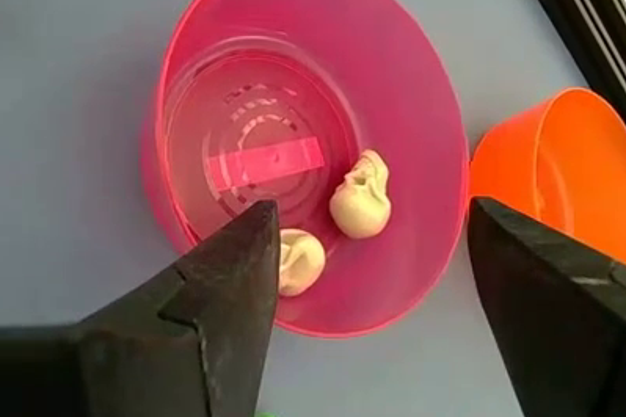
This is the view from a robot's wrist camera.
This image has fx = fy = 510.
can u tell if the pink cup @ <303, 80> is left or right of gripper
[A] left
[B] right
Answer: A
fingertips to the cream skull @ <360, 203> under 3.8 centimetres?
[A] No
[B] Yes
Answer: A
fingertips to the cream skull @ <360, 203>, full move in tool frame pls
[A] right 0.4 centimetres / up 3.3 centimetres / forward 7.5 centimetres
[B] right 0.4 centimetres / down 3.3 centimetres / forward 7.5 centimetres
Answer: B
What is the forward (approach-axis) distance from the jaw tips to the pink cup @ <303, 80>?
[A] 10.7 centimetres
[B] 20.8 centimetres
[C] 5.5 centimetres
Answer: A
